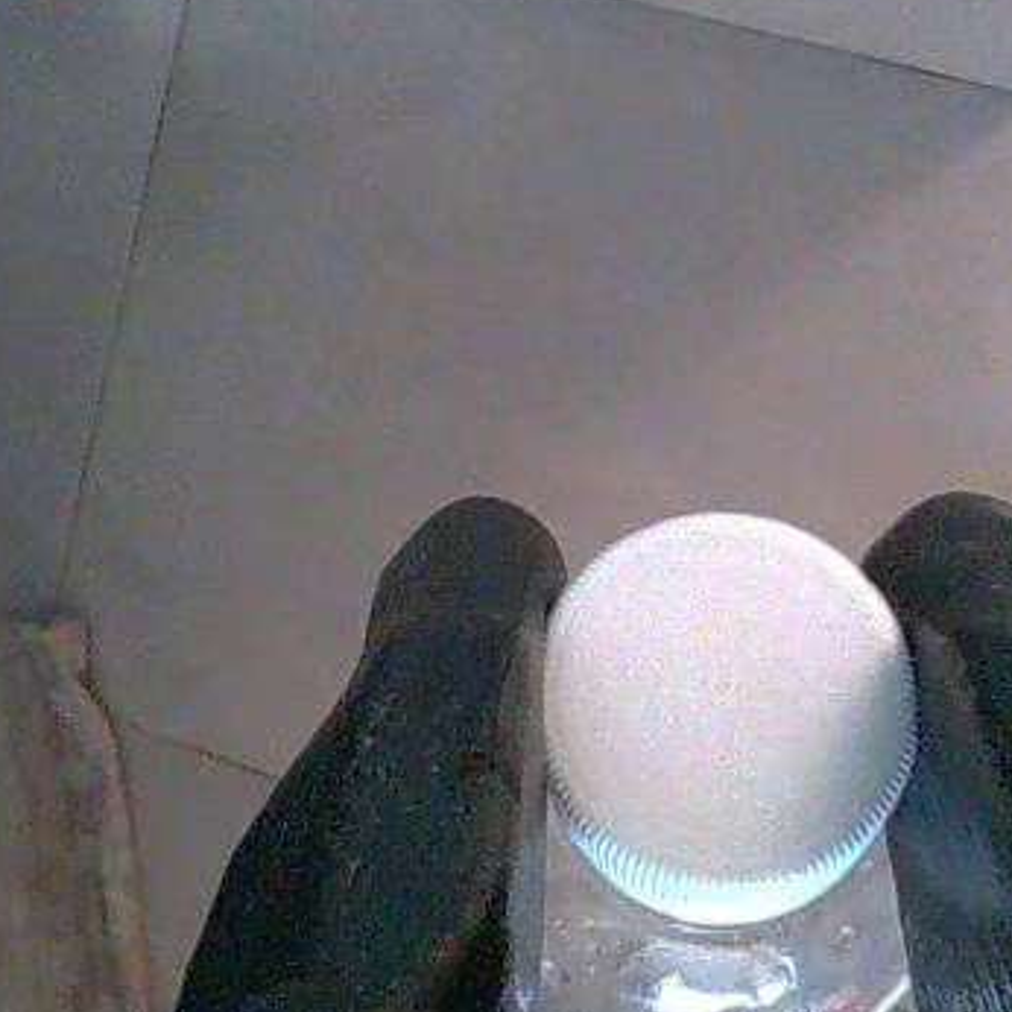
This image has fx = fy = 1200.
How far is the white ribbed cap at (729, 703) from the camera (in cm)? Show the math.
Actual size ≈ 2.9 cm
Opposite edges: (729, 516), (729, 922)
Size in pixels = 922 − 516 = 406 px
Distance = focal length × actual size / size in pixels = 1200 × 2.9 / 406 = 8.6 cm
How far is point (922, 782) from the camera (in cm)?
8.2
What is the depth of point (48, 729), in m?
0.72
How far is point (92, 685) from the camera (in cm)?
72.6
